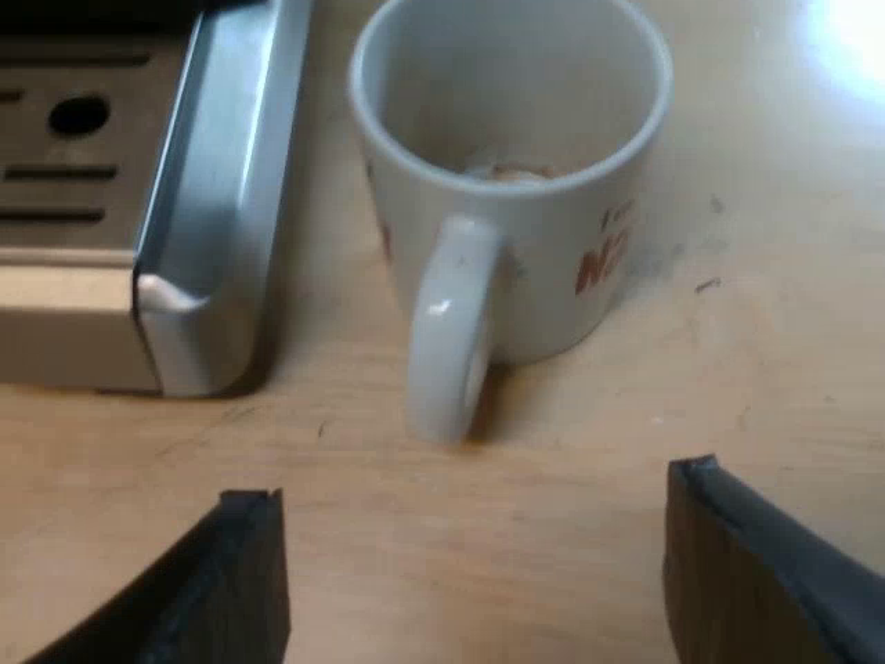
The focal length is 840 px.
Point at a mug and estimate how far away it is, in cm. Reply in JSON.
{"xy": [553, 275], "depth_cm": 23.5}
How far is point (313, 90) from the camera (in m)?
0.346
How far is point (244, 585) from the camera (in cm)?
10.3
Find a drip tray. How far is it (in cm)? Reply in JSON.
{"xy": [221, 208], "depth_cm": 25.3}
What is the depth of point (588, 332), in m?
0.289
